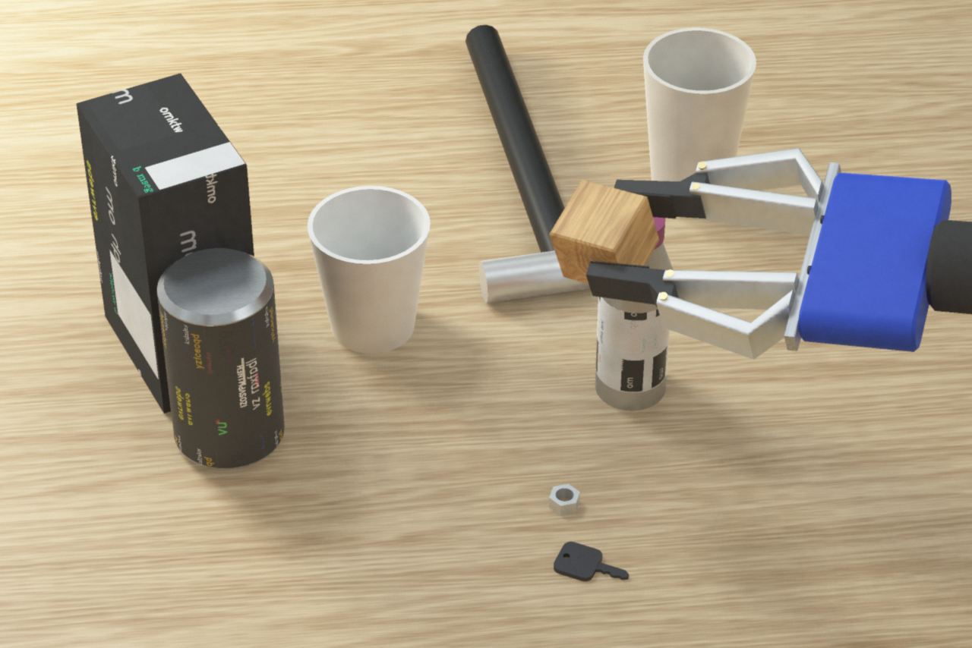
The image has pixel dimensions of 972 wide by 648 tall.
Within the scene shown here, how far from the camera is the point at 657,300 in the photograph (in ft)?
4.268

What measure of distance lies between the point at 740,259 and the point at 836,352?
0.104 m

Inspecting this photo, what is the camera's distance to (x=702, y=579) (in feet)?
4.560

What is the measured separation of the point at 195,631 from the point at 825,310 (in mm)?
390

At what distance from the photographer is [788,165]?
1.341m

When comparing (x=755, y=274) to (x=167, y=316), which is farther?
(x=167, y=316)

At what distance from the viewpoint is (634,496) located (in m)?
1.439

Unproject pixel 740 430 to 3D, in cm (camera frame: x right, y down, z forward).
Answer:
(15.3, 6.4, 148.0)

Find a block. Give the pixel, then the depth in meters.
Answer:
[603,230], 1.327 meters

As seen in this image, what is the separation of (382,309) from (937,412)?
0.342m

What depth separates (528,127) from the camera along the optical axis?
65.60 inches

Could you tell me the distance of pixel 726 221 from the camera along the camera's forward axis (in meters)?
1.350

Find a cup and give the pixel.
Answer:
(695,99)

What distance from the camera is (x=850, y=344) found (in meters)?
1.274

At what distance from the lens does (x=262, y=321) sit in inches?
54.77

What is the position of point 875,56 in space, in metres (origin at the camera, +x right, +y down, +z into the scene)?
(0.280, -0.192, 1.769)

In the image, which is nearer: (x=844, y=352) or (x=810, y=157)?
(x=844, y=352)

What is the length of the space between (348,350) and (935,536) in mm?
379

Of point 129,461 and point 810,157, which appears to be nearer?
point 129,461
